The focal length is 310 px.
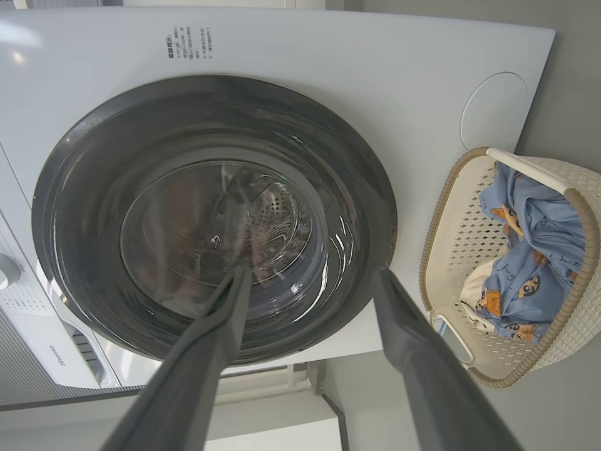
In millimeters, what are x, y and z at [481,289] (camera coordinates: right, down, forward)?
(256, 91, 435)

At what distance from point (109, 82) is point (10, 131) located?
127 millimetres

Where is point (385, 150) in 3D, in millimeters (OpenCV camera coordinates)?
(113, -100, 413)

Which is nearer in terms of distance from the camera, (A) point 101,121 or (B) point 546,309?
(A) point 101,121

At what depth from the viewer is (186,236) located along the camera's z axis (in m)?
0.47

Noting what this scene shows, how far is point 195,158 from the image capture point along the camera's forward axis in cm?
37.8

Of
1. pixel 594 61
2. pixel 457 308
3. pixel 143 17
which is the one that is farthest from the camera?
pixel 457 308

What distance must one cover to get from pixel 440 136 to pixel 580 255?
21.1cm

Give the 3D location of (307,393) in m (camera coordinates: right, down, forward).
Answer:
(0.035, 0.912, 1.680)

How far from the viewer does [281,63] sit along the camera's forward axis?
1.102 ft

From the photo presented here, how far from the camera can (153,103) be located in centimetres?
31.2

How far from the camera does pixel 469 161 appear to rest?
41.1 cm

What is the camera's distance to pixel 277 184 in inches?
17.55

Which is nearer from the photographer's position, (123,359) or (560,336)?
(560,336)

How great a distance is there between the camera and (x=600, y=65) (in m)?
0.35

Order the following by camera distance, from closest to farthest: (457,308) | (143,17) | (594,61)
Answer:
(143,17)
(594,61)
(457,308)

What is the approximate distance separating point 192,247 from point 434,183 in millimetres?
381

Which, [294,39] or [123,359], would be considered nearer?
[294,39]

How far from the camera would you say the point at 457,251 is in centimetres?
50.8

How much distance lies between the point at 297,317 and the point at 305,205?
0.20 m

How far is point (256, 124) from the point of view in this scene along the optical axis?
335 millimetres

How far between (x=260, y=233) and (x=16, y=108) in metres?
0.33

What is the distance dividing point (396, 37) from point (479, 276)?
33.5 centimetres
